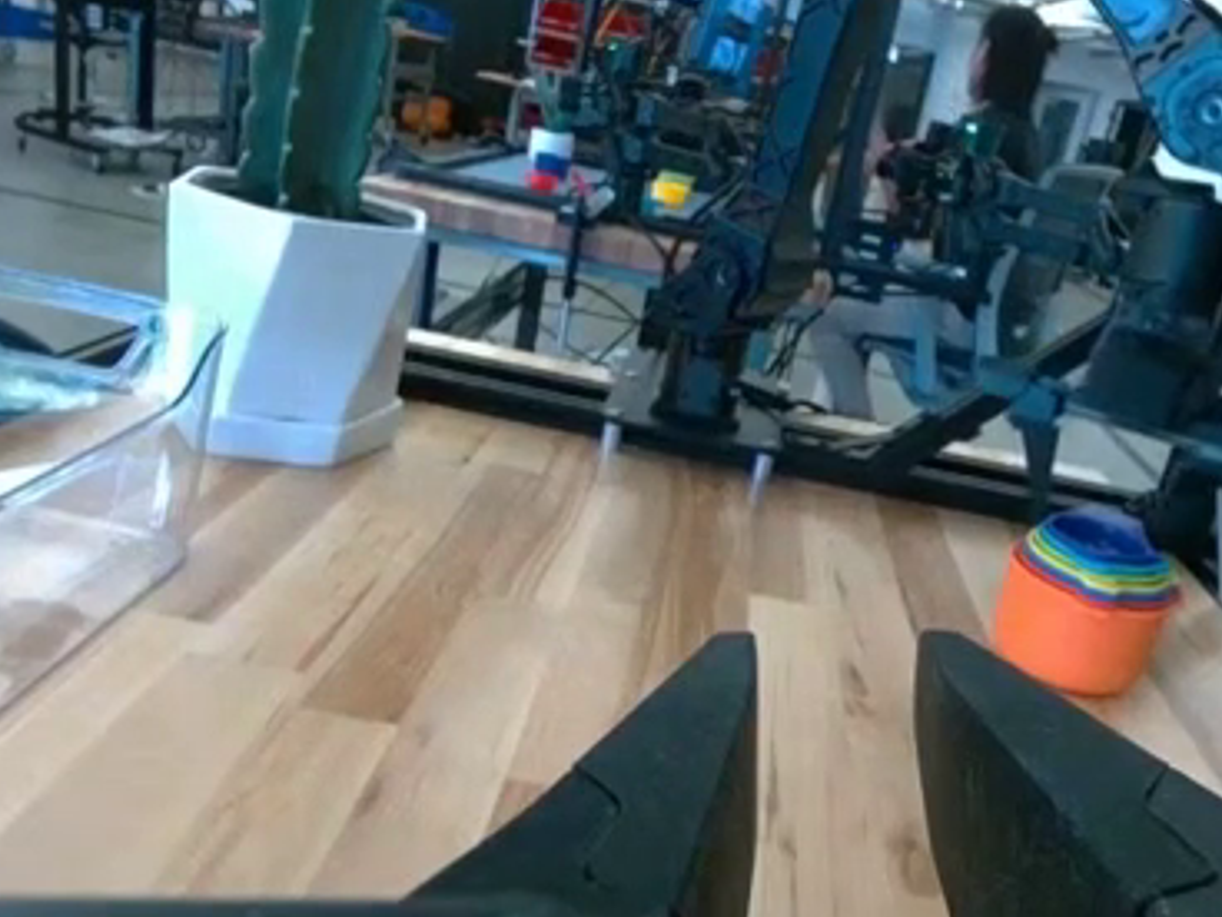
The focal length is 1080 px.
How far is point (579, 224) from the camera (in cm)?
173.0
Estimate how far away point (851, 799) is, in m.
0.421
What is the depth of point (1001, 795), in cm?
8.0
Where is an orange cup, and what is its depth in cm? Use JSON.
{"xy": [1080, 642], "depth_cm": 52.9}
